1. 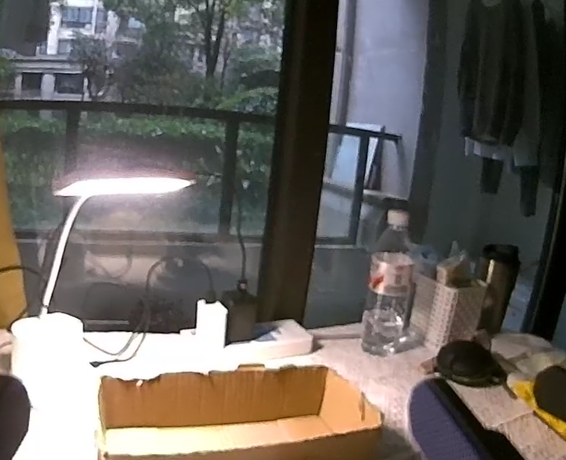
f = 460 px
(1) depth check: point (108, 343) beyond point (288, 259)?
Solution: no
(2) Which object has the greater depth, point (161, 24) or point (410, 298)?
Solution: point (410, 298)
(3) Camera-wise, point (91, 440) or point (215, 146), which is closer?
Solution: point (91, 440)
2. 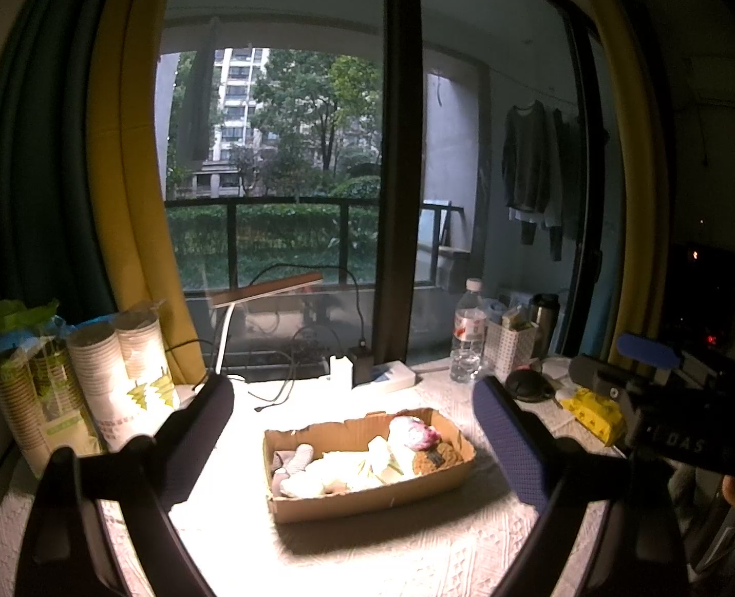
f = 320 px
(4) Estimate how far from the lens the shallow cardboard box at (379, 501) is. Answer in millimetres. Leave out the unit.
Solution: 321
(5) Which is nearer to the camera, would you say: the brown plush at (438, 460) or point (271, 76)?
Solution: brown plush at (438, 460)
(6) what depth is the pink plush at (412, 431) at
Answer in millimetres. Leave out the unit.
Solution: 401
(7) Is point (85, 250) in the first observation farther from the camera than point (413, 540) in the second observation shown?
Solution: yes
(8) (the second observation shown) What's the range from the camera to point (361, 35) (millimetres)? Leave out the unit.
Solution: 560
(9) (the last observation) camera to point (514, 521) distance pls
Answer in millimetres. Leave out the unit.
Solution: 302
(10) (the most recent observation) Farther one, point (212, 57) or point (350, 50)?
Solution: point (350, 50)
